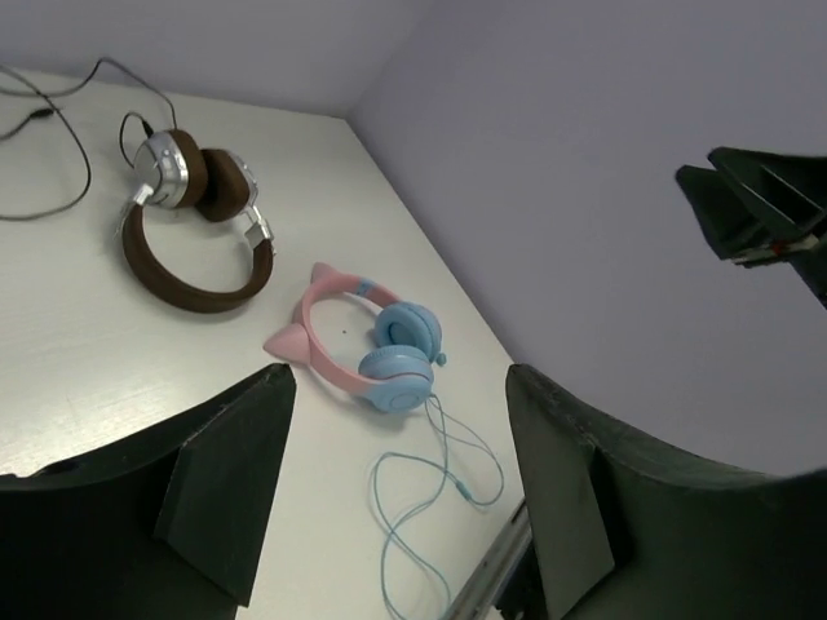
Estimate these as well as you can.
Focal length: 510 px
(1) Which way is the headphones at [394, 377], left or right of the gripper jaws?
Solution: Left for the headphones at [394, 377].
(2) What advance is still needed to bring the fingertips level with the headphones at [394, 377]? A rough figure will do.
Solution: 0.21 m more.
